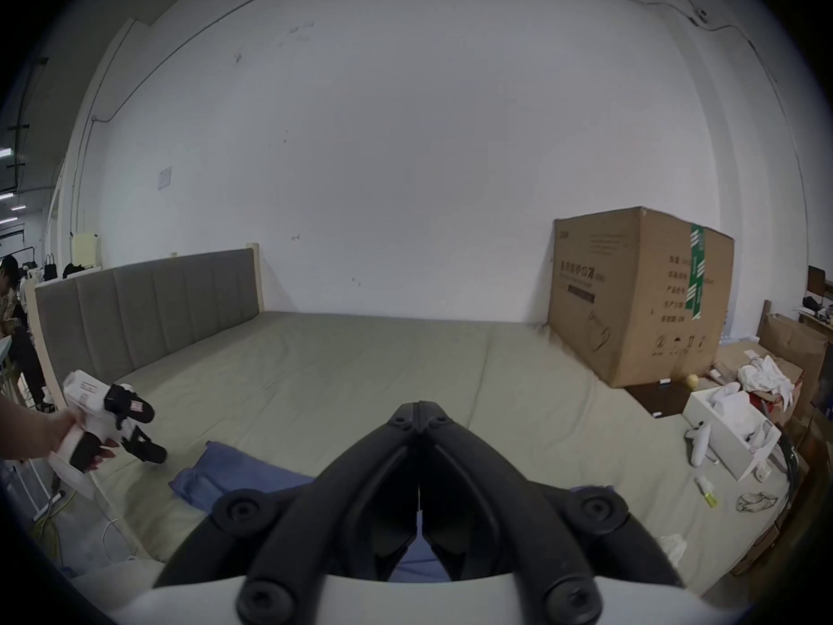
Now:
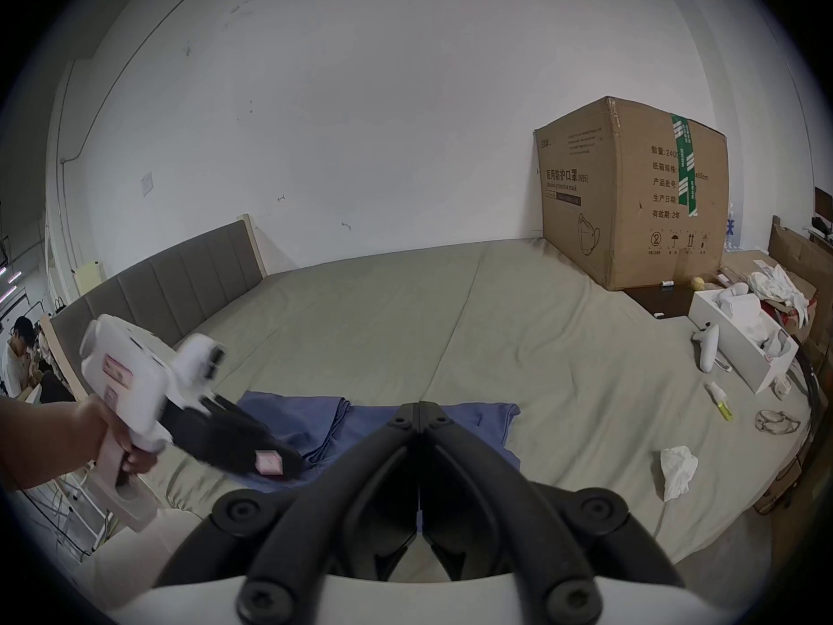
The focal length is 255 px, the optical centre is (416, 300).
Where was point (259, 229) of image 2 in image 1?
[266, 262]
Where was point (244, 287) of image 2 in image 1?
[240, 317]
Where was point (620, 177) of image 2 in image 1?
[638, 285]
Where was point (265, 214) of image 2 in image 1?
[275, 248]
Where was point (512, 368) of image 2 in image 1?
[527, 466]
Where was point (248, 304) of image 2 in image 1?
[242, 340]
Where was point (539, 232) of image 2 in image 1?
[543, 319]
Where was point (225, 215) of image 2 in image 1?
[235, 239]
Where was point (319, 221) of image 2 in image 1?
[330, 270]
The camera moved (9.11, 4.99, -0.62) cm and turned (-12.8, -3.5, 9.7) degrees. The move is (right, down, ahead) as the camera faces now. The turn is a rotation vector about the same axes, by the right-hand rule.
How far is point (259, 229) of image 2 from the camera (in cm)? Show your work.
Same point in image 1: (266, 262)
Lens distortion: too large to triangulate
Depth by eye ≈ 122.7 cm
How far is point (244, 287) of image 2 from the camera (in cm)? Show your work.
Same point in image 1: (240, 317)
Lens distortion: too large to triangulate
Depth by eye ≈ 113.2 cm
